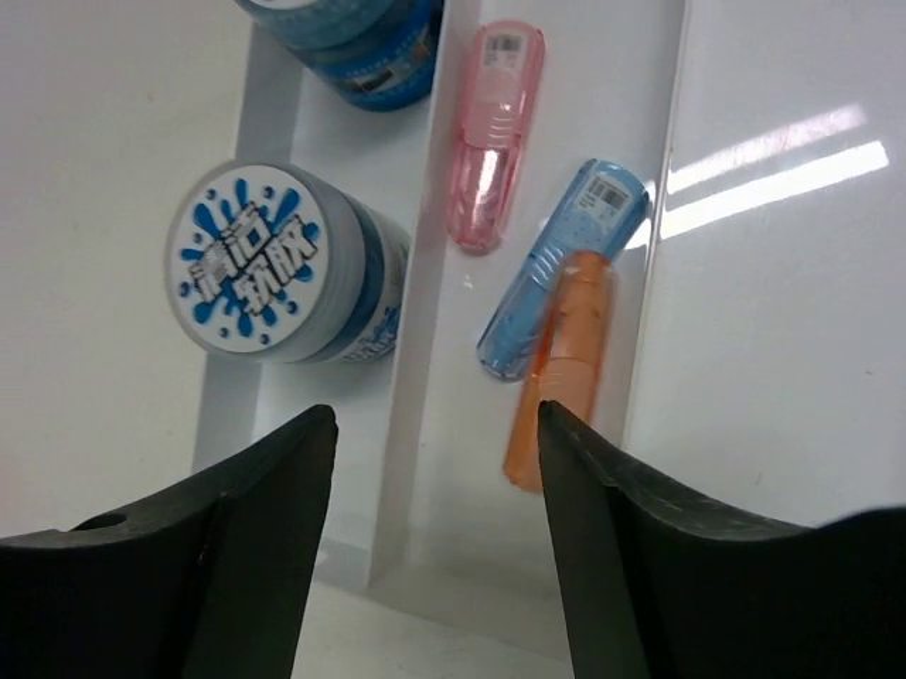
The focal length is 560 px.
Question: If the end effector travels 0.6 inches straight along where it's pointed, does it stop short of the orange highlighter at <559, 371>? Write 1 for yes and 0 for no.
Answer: 1

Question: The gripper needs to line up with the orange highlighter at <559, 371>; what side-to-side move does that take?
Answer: right by 1.7 inches

